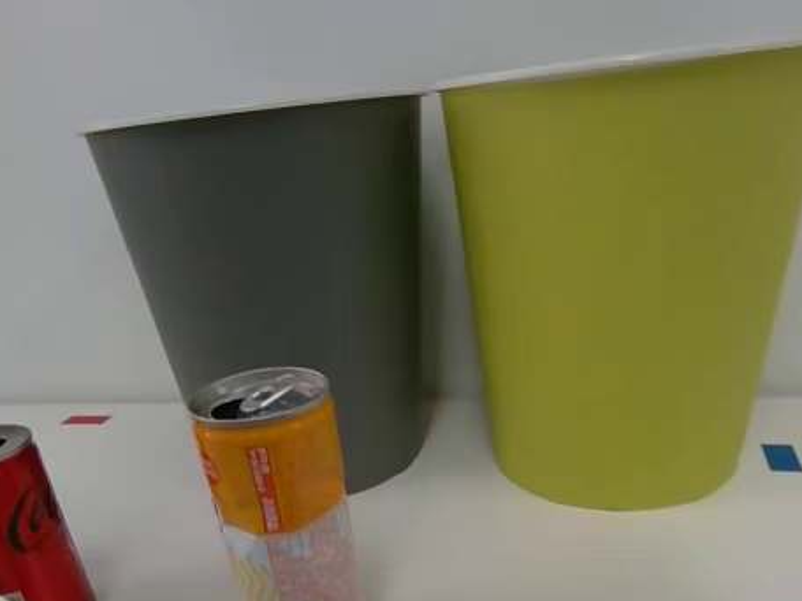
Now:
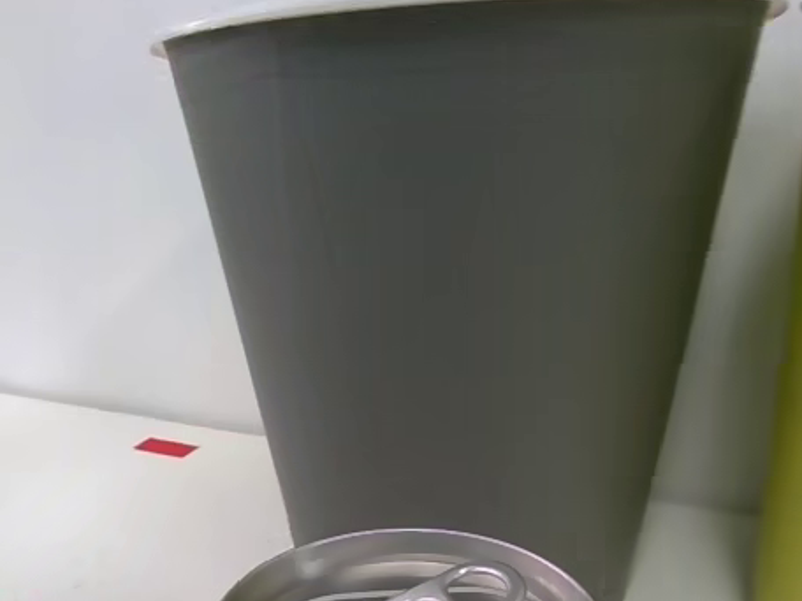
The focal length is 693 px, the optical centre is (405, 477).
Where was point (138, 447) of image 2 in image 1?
[65, 422]
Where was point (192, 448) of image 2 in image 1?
[106, 418]
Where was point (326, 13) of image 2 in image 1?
[180, 126]
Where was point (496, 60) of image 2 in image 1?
[267, 143]
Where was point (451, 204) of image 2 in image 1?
[257, 213]
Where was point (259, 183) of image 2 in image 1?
[153, 211]
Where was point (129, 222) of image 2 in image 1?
[35, 248]
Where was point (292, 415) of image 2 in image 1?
[187, 346]
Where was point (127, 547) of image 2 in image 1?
[75, 478]
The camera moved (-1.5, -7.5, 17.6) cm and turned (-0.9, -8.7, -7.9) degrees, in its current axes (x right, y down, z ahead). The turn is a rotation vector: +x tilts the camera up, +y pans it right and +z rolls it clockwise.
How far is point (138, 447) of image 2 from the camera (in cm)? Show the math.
Same point in image 1: (65, 422)
Lens distortion: small
Without the rotation = (65, 422) rotated by (0.9, 8.7, 7.9) degrees = (197, 378)
Parallax in y = 378 − 447 = -69 px
Pixels from centre = 378 − 477 = -99 px
Depth = (focal length × move down − pixels from centre × move ahead) ÷ parallax = (693 × (-7.5) − (-99) × 17.6) ÷ (-69) = (-5197.5 − (-1742.4)) ÷ (-69) = -3455.1 ÷ (-69) = 50.1 cm
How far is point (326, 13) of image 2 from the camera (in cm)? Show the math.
Same point in image 1: (180, 126)
Lens distortion: too large to triangulate
Depth by eye ≈ 15.8 cm
